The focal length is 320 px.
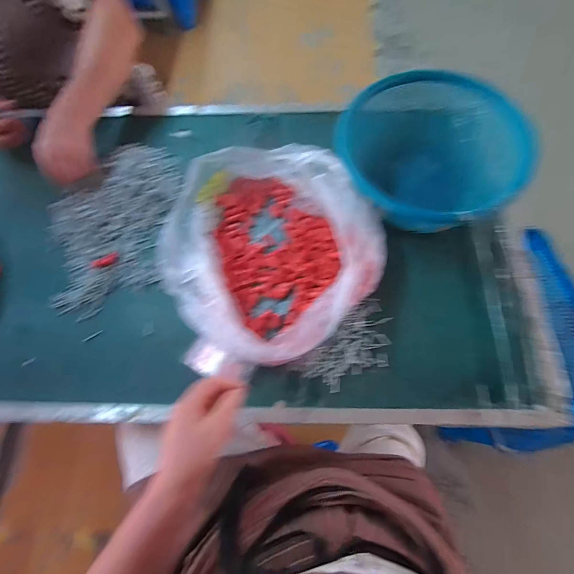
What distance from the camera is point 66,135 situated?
55.1cm

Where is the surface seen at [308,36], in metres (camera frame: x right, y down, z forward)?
(0.134, -1.547, 1.958)

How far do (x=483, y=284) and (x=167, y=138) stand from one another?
25.13 inches

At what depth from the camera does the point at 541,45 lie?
144.0 centimetres

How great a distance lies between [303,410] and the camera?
47.1 centimetres

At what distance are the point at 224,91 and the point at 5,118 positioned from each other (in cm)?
141.4

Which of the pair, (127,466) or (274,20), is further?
(274,20)

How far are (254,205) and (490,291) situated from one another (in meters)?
0.417

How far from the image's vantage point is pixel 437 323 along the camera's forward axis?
19.34 inches

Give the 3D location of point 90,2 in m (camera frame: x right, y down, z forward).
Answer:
(-0.354, -0.511, 0.571)

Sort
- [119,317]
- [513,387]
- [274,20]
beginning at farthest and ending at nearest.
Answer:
[274,20] → [119,317] → [513,387]

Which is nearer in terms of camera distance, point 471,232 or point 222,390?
point 222,390

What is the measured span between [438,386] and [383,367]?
80 mm

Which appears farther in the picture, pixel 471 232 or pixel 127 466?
pixel 471 232

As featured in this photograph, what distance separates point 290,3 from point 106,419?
95.87 inches

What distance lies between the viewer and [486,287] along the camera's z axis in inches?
19.92

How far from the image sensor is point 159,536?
287 mm

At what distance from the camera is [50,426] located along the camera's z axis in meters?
1.122

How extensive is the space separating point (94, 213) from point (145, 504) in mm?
478

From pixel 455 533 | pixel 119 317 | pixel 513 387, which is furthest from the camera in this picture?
pixel 455 533

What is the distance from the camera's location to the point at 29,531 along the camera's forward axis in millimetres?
1076

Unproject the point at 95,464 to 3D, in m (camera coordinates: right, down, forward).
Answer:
(-0.742, 0.686, 1.230)

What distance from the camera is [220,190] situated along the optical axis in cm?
55.6
